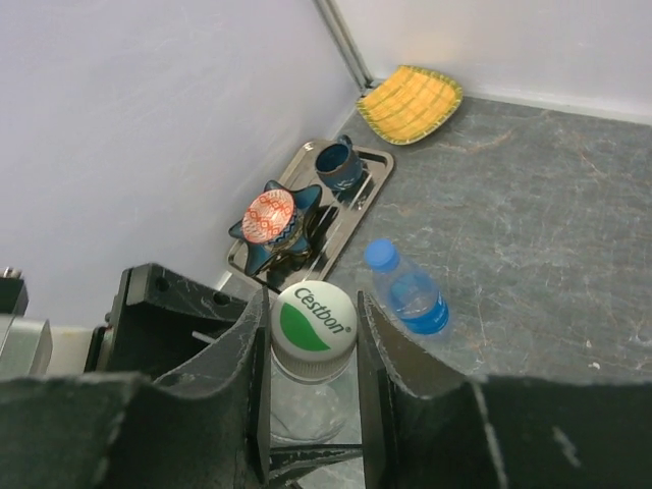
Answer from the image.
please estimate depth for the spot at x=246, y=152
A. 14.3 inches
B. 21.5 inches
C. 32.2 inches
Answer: C. 32.2 inches
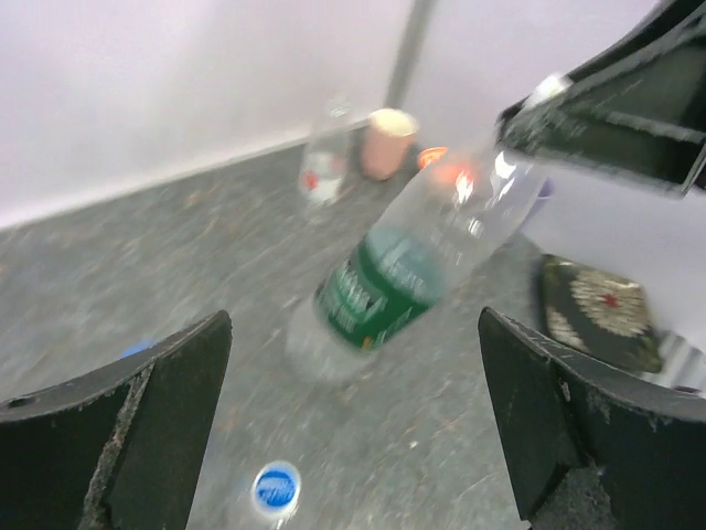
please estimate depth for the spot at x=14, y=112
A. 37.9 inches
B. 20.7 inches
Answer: B. 20.7 inches
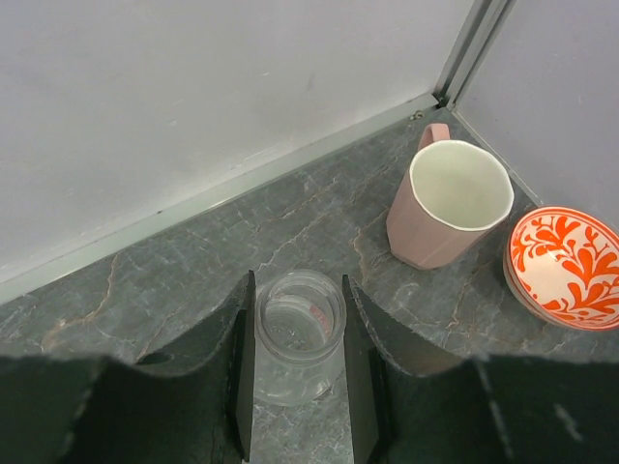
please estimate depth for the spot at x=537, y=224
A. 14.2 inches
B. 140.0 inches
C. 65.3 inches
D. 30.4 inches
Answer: A. 14.2 inches
